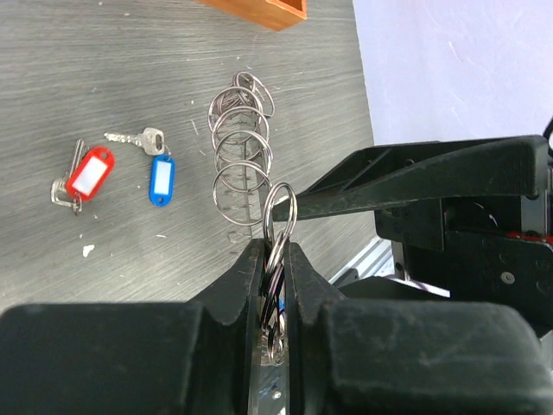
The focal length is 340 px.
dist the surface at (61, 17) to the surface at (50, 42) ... 0.023 m
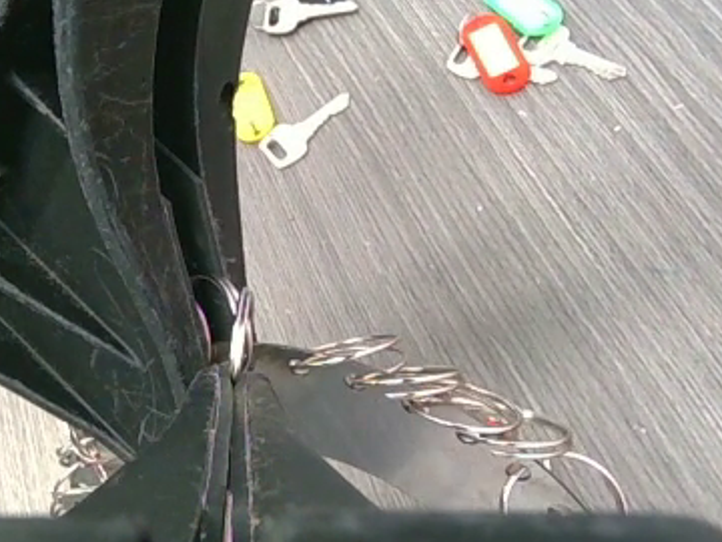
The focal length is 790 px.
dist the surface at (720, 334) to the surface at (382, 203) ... 0.152 m
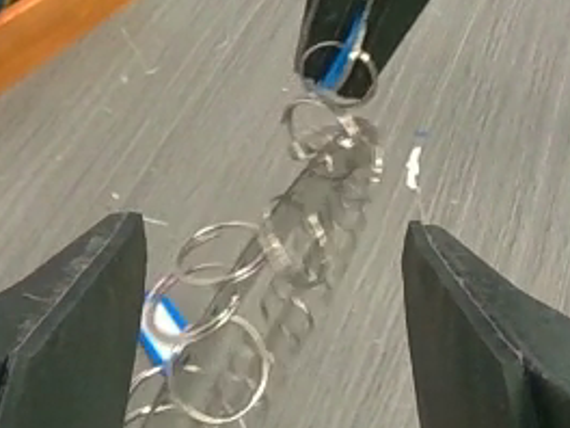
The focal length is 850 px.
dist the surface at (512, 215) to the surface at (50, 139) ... 0.260 m
